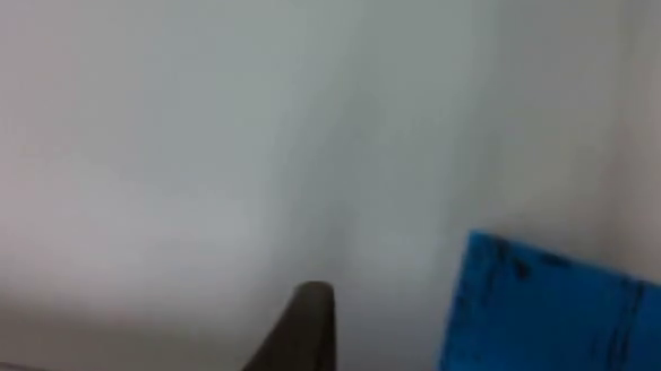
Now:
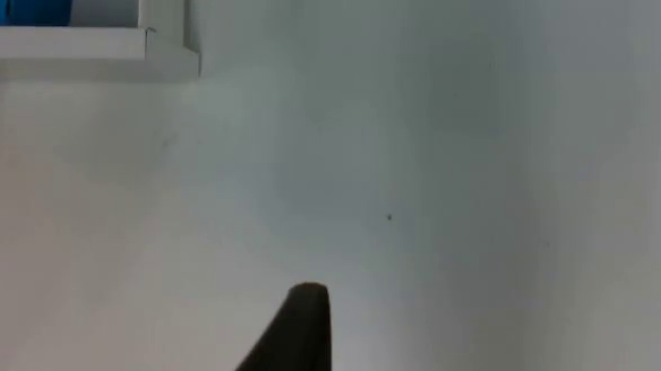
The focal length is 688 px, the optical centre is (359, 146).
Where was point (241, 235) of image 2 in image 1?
out of view
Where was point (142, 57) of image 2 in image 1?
out of view
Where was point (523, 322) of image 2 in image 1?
out of view
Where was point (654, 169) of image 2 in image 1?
out of view
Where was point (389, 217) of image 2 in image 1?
out of view
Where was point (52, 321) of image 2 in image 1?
out of view
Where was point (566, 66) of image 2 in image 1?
out of view
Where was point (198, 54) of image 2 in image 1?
out of view
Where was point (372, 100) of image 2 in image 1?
out of view
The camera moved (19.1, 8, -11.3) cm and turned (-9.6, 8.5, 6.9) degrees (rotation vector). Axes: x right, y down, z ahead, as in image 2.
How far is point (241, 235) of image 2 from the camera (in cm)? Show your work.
In image 1: out of view, so can't triangulate
Depth by eye: about 33.0 cm
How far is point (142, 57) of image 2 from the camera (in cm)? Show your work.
In image 1: out of view, so can't triangulate
Depth by eye: about 26.1 cm
